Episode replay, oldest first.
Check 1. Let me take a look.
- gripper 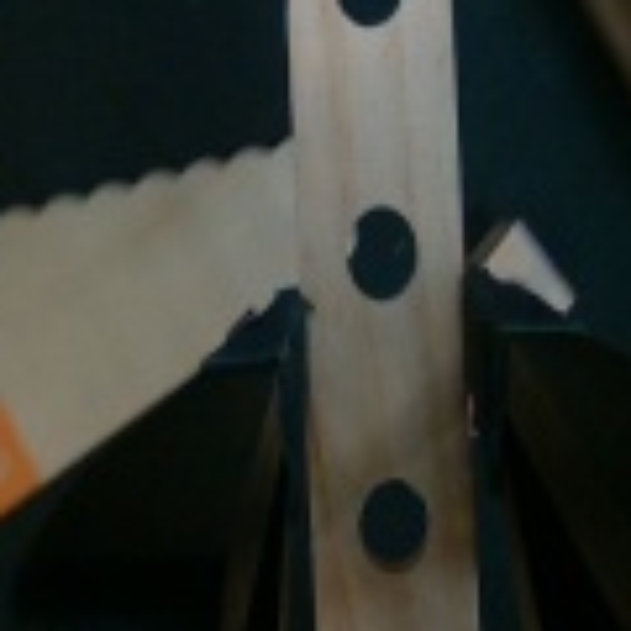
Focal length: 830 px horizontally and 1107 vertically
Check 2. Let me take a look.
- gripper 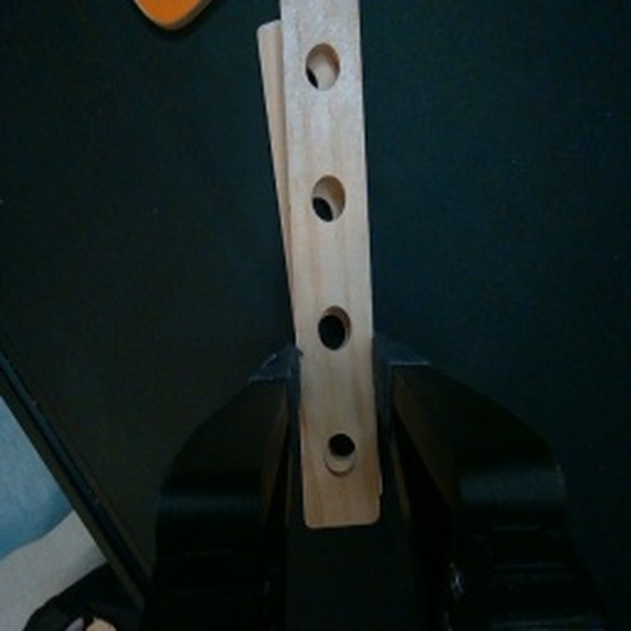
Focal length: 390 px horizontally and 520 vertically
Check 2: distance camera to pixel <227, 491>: 7cm
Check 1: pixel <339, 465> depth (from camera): 14cm
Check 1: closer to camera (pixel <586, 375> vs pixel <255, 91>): Pixel <586, 375>
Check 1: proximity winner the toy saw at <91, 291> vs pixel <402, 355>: Pixel <402, 355>
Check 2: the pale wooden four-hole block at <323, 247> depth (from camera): 13cm
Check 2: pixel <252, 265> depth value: 16cm
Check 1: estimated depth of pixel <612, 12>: 26cm
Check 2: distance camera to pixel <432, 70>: 15cm
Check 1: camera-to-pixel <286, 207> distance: 28cm
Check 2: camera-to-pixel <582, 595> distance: 6cm
